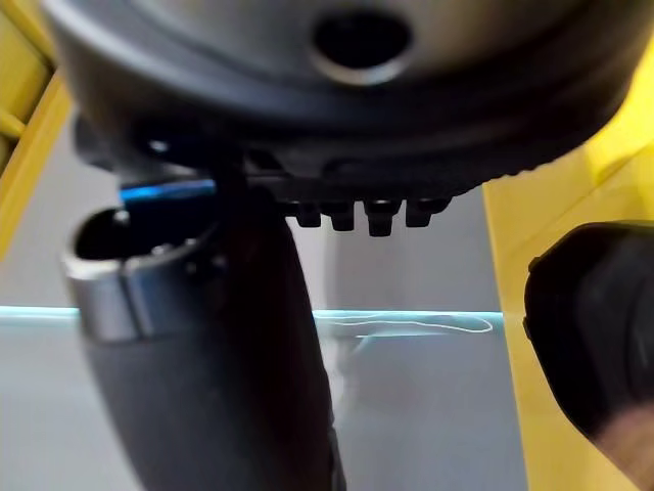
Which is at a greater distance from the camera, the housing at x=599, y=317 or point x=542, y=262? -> point x=542, y=262
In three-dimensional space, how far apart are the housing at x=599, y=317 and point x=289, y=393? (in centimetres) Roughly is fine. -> about 10 centimetres
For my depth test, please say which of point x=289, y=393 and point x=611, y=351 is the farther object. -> point x=611, y=351
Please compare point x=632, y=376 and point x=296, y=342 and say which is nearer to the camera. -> point x=296, y=342
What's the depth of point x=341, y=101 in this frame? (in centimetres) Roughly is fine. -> about 6 centimetres
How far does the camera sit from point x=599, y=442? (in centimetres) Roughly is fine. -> about 11 centimetres
